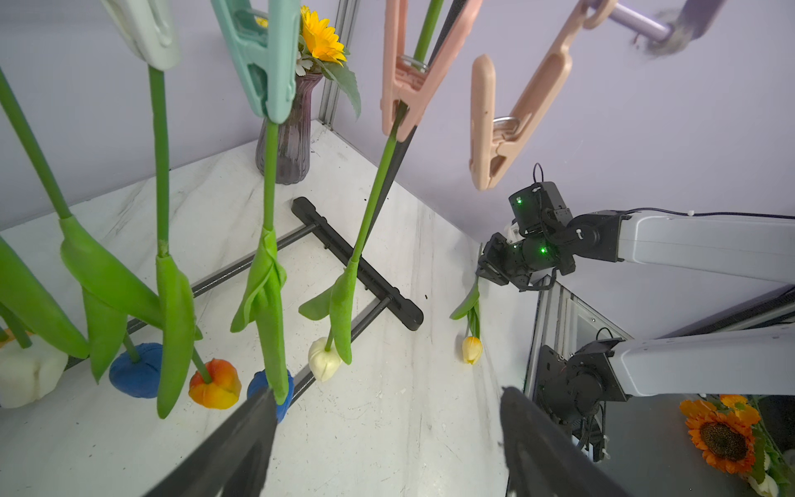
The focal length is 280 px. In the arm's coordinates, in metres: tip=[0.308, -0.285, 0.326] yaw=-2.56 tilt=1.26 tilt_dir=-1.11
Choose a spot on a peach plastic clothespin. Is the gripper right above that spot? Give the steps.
Peach plastic clothespin: at (501, 135)
Going straight down, the gripper lands at: (293, 491)
Error right in the picture ≈ 0.027 m
Error up in the picture ≈ 0.084 m
Picture right, in the arm's axes = (cos(yaw), sin(yaw)) = (cos(-2.56), sin(-2.56)) = (-0.836, -0.549)
Picture up, in the arm's axes = (-sin(yaw), cos(yaw)) = (0.549, -0.836)
Move = error right × picture right + error up × picture up = 0.027 × (-0.836, -0.549) + 0.084 × (0.549, -0.836) = (0.024, -0.085) m
Target = tip + move = (0.308, -0.285) + (0.024, -0.085) = (0.332, -0.370) m
Length of the move = √(0.024² + (-0.085)²) = 0.088 m
Lined up (within 0.02 m)? 0.088 ≥ 0.02, so no
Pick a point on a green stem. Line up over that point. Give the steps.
Green stem: at (155, 75)
Going straight down, the gripper lands at: (293, 491)
Error right in the picture ≈ -0.110 m
Error up in the picture ≈ 0.090 m
Picture right, in the arm's axes = (cos(yaw), sin(yaw)) = (cos(-2.56), sin(-2.56)) = (-0.836, -0.549)
Picture up, in the arm's axes = (-sin(yaw), cos(yaw)) = (0.549, -0.836)
Move = error right × picture right + error up × picture up = -0.110 × (-0.836, -0.549) + 0.090 × (0.549, -0.836) = (0.141, -0.015) m
Target = tip + move = (0.308, -0.285) + (0.141, -0.015) = (0.449, -0.300) m
Length of the move = √(0.141² + (-0.015)²) = 0.142 m
Lined up already (within 0.02 m)? 0.142 ≥ 0.02, so no
